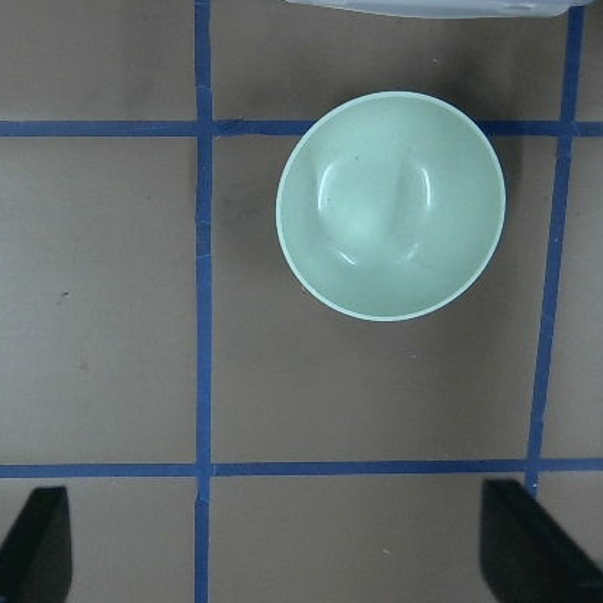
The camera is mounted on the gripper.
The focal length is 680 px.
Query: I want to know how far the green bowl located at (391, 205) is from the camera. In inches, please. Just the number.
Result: 17.5
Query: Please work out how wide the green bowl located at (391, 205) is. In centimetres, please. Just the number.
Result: 13.4
